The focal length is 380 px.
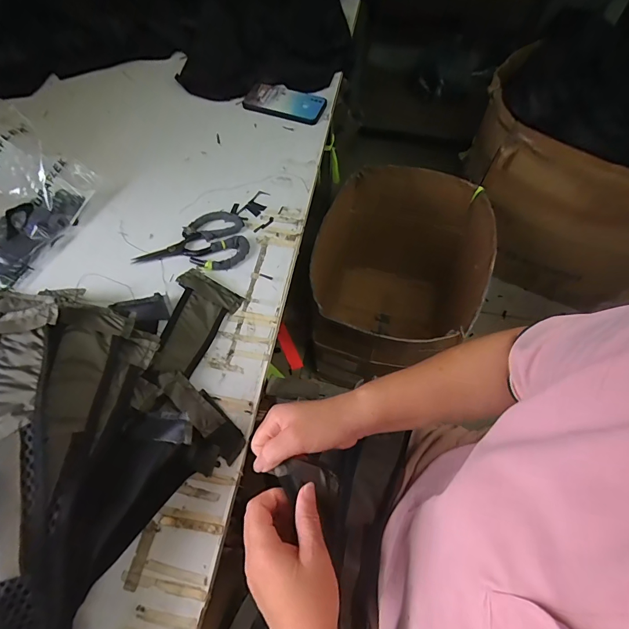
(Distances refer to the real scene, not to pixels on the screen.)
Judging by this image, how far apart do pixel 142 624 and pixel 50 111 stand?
88.8 cm

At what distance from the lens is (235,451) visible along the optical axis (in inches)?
18.85

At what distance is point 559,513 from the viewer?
0.764ft

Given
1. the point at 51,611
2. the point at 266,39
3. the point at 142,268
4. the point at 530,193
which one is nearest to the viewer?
the point at 51,611

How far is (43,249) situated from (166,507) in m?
0.45

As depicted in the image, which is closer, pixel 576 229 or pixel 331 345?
pixel 331 345

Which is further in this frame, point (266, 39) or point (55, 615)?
point (266, 39)

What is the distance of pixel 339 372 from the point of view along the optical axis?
1.08 metres

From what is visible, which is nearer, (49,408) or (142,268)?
(49,408)

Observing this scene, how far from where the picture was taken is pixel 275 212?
658mm

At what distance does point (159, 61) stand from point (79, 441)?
81.5 cm

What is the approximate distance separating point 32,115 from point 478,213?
1.06 meters

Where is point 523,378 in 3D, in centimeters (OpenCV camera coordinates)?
(18.4, 5.6, 33.3)

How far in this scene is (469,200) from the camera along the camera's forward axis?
1.04 meters

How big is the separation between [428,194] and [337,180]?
25.9 centimetres

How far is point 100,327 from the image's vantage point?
45.3 centimetres

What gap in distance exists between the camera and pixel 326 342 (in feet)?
3.18

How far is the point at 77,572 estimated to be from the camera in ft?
1.17

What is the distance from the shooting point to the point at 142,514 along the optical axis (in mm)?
439

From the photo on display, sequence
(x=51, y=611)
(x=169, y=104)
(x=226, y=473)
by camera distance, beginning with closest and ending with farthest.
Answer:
1. (x=51, y=611)
2. (x=226, y=473)
3. (x=169, y=104)

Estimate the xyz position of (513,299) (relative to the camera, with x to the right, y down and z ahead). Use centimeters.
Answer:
(74.5, -5.5, 141.3)

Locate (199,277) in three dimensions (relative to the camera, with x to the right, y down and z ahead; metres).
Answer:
(-0.177, -0.058, 0.582)

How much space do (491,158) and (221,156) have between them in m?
0.79
